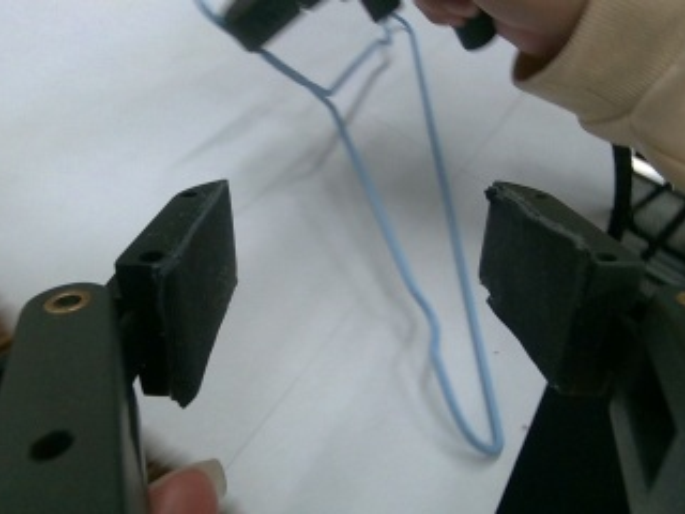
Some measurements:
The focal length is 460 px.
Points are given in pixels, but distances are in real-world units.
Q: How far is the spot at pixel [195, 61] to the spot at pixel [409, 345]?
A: 27.8cm
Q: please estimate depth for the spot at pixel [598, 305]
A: 7.9cm
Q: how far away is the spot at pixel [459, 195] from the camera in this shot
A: 32.9cm
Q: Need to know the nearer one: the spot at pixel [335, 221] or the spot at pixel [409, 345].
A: The spot at pixel [409, 345]
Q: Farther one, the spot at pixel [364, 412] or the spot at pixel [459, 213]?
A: The spot at pixel [459, 213]
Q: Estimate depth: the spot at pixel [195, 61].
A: 36.2cm
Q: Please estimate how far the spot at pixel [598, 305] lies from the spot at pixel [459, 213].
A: 24.6cm
